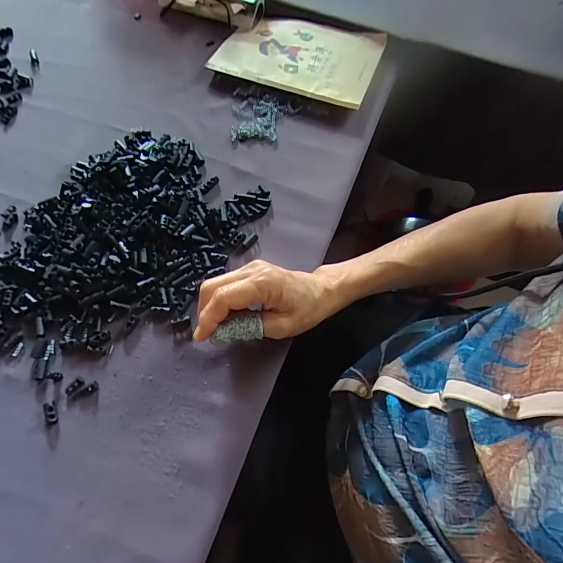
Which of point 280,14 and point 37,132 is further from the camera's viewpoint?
point 280,14

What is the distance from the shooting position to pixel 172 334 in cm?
34.6

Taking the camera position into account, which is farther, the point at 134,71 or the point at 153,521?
the point at 134,71

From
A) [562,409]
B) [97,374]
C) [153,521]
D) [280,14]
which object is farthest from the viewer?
[280,14]

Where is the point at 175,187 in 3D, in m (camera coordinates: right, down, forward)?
(-0.118, -0.105, 0.405)

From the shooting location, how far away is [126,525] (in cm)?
28.5

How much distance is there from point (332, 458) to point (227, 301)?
205mm

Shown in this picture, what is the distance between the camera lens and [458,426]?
24.6 cm

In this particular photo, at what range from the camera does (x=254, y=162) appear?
431 millimetres

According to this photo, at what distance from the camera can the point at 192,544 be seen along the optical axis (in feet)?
0.93

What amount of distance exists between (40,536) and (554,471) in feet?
1.16

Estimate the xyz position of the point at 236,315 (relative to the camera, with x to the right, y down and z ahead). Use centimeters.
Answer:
(-3.6, 2.7, 29.2)

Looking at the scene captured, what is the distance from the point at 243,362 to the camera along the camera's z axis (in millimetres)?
337

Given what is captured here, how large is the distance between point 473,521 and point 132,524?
24.9cm

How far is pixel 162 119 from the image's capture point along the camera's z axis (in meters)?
0.45

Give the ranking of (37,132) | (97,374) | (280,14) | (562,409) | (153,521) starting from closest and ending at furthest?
(562,409), (153,521), (97,374), (37,132), (280,14)

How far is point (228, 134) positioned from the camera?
445 millimetres

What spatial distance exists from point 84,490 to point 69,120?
421 mm

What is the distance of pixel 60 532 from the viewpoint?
0.28m

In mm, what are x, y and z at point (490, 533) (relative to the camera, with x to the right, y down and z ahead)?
(129, 155, 223)

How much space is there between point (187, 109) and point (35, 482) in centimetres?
42.5

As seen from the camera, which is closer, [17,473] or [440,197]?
[17,473]

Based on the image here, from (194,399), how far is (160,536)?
0.342ft
